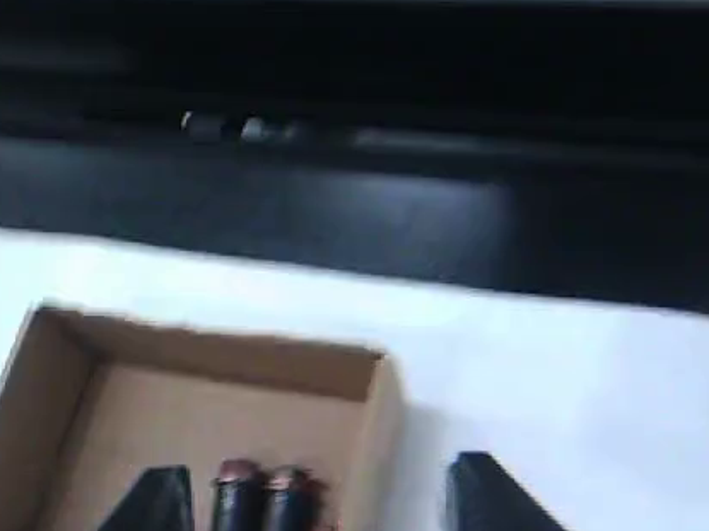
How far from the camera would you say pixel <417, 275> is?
323 millimetres
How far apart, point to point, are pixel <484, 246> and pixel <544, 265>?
23 millimetres
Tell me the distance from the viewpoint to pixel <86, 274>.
333 millimetres
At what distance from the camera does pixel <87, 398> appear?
316 millimetres
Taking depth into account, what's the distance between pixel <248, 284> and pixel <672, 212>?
160 millimetres
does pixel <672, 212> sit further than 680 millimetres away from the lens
No
